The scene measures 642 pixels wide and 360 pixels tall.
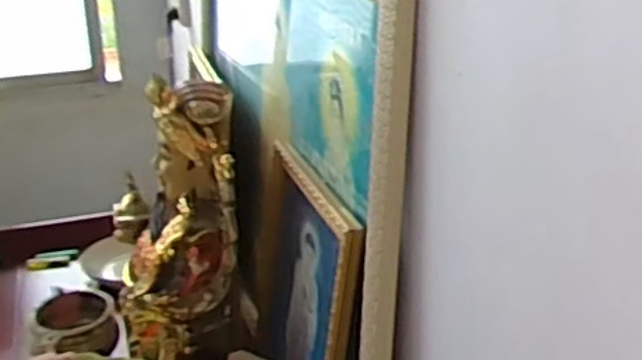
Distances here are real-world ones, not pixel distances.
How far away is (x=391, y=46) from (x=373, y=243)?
200 millimetres

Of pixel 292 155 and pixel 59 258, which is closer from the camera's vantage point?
pixel 292 155

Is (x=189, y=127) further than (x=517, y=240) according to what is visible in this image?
Yes

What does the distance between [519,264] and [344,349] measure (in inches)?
11.27

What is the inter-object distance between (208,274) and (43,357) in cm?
24.0

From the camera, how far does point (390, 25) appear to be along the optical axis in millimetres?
678

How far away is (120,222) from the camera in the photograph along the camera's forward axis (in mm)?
1178

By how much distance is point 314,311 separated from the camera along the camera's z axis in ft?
3.199

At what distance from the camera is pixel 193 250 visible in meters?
1.060

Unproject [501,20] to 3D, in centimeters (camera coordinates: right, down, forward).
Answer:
(12.2, -10.8, 53.3)

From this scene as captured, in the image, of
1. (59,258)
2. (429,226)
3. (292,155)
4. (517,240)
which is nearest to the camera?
(517,240)

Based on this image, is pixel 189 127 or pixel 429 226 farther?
pixel 189 127

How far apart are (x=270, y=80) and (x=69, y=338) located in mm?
487

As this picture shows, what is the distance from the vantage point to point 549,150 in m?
0.539

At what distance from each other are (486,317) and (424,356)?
129 millimetres

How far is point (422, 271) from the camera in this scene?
74.3 cm

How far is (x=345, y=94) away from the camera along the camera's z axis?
2.816 feet

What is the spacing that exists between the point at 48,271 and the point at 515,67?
1.200m

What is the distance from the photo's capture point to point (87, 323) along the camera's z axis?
4.130 feet

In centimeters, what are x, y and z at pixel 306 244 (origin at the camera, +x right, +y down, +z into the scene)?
(-1.8, 8.1, 98.1)

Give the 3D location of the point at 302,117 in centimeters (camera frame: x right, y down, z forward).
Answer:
(-2.4, -8.1, 102.8)

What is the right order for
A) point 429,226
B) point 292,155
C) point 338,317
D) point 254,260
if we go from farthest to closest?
1. point 254,260
2. point 292,155
3. point 338,317
4. point 429,226

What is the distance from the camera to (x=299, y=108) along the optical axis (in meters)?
1.035
